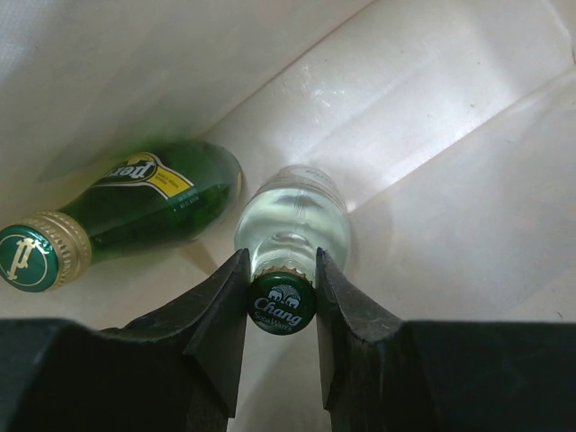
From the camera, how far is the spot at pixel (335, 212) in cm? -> 17.4
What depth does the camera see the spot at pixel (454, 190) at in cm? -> 22.3
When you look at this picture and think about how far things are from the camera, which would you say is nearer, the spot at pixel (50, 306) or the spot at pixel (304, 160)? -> spot at pixel (50, 306)
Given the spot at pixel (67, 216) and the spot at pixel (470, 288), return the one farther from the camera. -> spot at pixel (470, 288)
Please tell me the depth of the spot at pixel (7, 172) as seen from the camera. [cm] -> 12.0
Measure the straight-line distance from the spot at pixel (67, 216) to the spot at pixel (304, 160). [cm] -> 18.5
